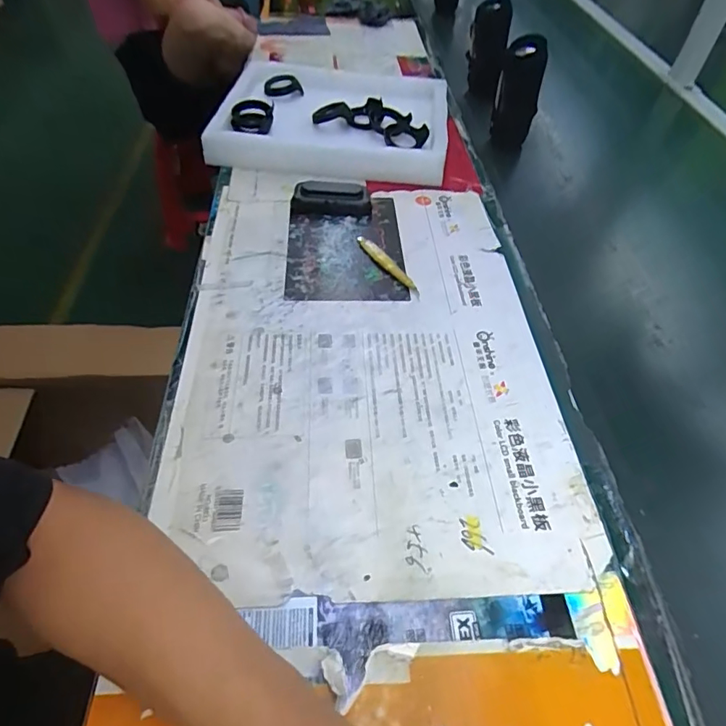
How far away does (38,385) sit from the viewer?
3.332ft

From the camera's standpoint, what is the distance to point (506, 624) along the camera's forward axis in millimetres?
357

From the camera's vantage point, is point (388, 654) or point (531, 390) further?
point (531, 390)

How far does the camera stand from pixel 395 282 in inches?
23.41

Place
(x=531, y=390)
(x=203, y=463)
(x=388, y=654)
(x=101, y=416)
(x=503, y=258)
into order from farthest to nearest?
1. (x=101, y=416)
2. (x=503, y=258)
3. (x=531, y=390)
4. (x=203, y=463)
5. (x=388, y=654)

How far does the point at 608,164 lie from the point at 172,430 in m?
0.99

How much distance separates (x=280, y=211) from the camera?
679 millimetres

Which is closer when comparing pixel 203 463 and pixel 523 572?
pixel 523 572

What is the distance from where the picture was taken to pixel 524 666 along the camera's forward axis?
0.34m

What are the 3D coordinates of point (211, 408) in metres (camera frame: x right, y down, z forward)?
(-0.143, 0.043, 0.464)

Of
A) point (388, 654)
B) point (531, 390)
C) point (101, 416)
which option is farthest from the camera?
point (101, 416)

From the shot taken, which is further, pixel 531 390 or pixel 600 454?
pixel 531 390

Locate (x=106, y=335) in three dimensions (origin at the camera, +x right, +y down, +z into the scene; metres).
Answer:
(-0.571, -0.062, 1.099)

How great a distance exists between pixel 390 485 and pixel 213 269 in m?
0.34

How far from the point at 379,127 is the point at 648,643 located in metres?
0.75

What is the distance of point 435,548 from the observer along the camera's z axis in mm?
388

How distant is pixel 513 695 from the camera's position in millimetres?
326

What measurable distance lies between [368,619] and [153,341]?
0.90 metres

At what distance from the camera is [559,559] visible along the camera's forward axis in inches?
15.21

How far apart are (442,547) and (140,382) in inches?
33.16

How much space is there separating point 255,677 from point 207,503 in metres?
0.17

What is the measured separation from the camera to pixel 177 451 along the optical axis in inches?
17.08

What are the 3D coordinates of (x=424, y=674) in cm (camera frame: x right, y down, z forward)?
(4.2, 21.1, 33.4)
